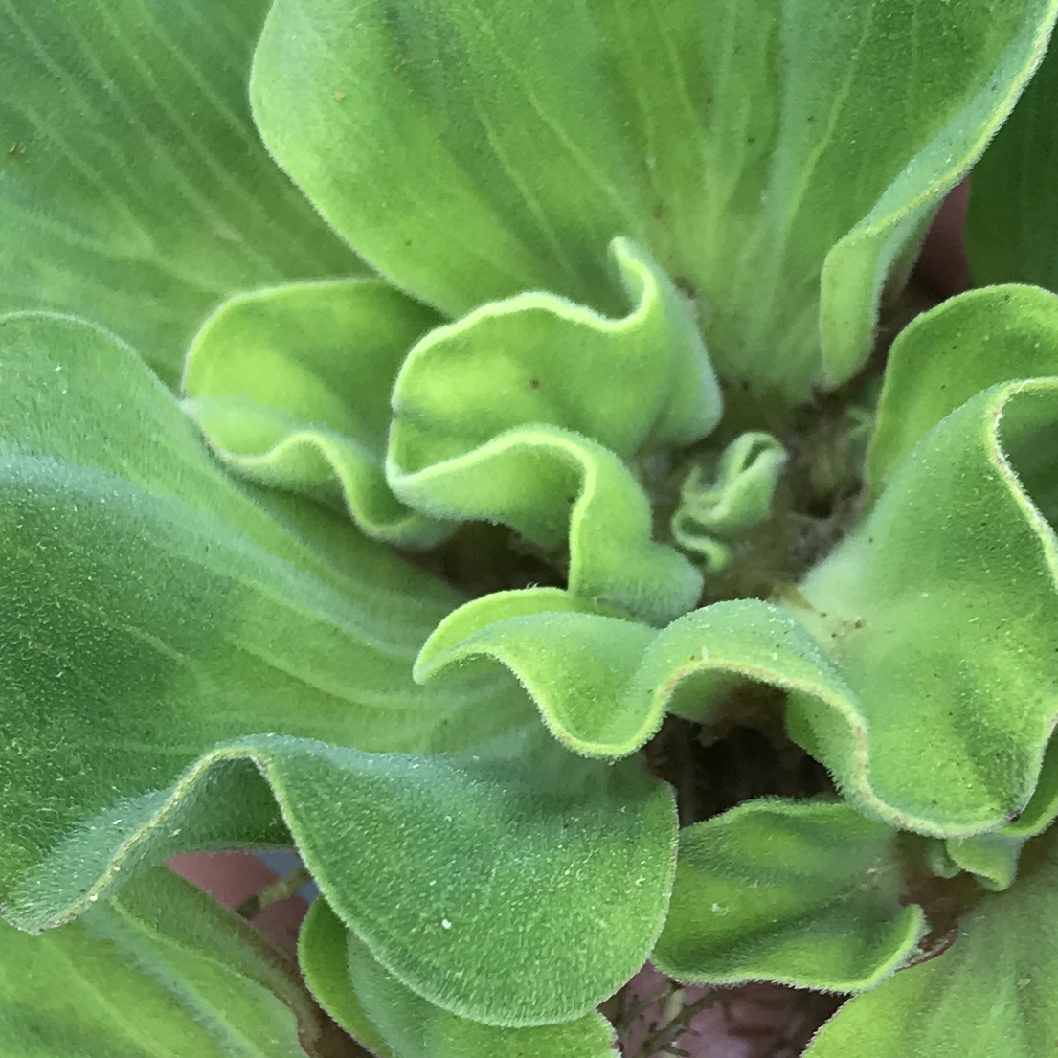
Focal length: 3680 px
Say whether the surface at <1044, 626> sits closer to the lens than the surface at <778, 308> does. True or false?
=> True
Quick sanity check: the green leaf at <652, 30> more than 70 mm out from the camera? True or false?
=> True
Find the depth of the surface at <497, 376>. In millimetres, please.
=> The estimated depth of the surface at <497, 376> from the camera is 140 mm.
